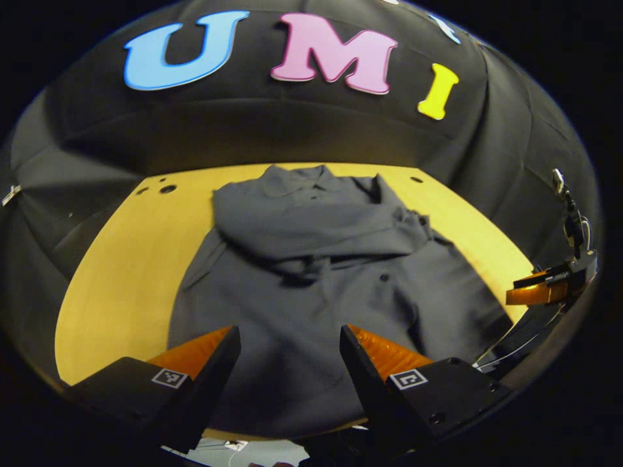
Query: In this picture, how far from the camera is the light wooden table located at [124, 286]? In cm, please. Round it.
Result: 23cm.
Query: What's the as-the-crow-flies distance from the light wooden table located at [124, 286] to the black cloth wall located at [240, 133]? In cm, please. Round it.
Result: 53cm.
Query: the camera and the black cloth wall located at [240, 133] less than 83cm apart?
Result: Yes.
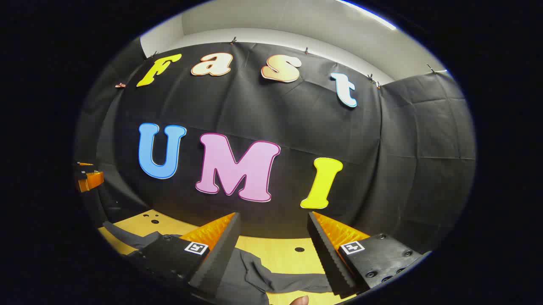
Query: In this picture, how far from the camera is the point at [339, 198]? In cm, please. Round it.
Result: 66cm.
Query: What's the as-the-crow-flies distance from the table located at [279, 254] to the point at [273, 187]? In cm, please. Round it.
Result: 40cm.
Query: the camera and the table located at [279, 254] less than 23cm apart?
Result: No.
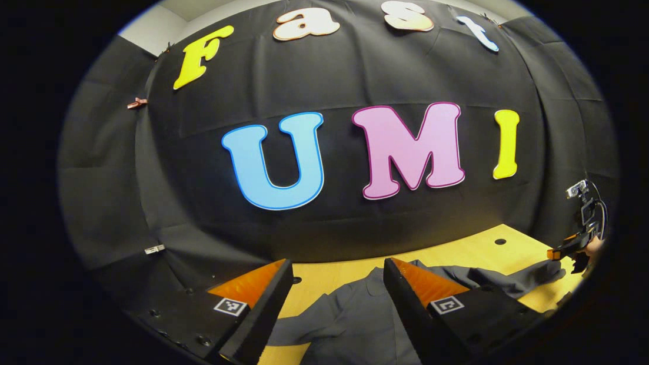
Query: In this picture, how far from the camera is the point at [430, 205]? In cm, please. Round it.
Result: 56cm.
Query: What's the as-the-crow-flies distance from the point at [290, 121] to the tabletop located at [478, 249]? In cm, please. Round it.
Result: 85cm.
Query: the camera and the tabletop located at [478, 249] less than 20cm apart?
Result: No.
